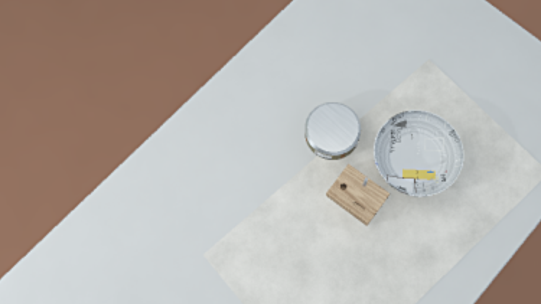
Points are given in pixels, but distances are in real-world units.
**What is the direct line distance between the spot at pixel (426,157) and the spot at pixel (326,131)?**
15.9 centimeters

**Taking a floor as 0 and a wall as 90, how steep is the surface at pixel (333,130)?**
0 deg

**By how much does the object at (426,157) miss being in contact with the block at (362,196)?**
0.9 centimeters

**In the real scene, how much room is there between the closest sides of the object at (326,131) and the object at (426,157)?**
2.3 centimeters

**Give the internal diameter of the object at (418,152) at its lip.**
13.0 centimeters

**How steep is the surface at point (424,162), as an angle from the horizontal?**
0 deg

